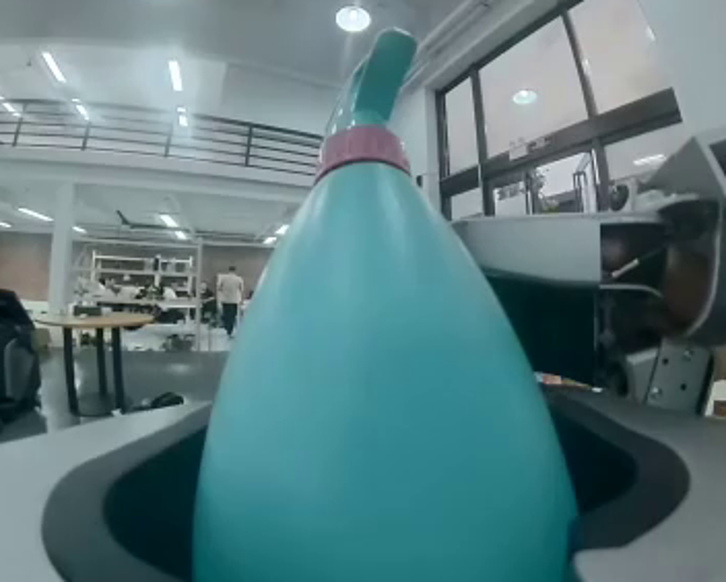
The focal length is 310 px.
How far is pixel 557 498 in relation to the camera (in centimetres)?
5.0

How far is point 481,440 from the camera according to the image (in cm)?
5.1

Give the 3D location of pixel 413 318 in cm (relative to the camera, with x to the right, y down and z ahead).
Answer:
(1.0, 0.5, 5.9)

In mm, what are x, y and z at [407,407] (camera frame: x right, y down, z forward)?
(8, 21, 53)

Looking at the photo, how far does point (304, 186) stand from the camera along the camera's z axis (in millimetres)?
4402

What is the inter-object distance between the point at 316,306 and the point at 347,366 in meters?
0.013

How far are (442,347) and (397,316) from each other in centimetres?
1.0

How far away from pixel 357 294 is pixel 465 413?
30 millimetres

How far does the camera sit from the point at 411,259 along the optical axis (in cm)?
6.6

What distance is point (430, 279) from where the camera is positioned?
0.063 metres

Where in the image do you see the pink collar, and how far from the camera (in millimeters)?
[364, 149], 91 millimeters

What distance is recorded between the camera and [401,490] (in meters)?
0.048

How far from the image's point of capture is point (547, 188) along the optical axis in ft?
8.693

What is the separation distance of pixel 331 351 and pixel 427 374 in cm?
1.8

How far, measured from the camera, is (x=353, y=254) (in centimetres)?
6.7
